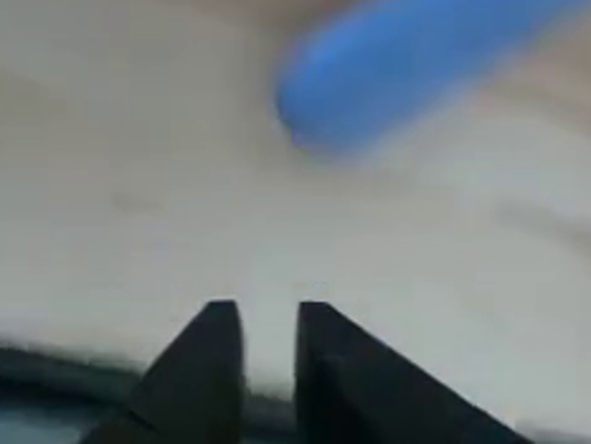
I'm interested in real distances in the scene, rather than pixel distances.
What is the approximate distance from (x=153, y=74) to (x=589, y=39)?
7.0cm

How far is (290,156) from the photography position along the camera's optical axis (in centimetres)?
14.3

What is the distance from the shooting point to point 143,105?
5.23 inches

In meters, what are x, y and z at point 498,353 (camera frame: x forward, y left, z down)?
(0.179, -0.042, 0.027)

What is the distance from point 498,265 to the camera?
0.164 metres

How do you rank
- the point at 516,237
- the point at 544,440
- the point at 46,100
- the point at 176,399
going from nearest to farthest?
the point at 176,399 < the point at 46,100 < the point at 516,237 < the point at 544,440

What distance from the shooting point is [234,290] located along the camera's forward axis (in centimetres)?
15.8

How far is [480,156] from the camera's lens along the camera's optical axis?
0.149 meters

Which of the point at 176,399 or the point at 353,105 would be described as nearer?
the point at 176,399

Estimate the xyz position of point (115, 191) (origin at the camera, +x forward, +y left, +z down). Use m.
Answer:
(0.141, 0.031, -0.005)

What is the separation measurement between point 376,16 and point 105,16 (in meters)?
0.042

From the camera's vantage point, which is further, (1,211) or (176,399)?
(1,211)

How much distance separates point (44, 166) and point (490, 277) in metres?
0.087

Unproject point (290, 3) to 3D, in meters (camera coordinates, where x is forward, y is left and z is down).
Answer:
(0.127, 0.001, -0.033)

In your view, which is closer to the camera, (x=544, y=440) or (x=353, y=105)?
(x=353, y=105)

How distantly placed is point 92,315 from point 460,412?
3.76 inches

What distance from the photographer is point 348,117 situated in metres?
0.140

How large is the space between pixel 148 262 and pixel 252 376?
0.116 ft

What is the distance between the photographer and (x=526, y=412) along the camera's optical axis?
19.1 cm

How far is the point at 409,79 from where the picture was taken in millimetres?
137

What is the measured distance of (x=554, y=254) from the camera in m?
0.165

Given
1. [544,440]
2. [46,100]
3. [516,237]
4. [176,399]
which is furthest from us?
[544,440]
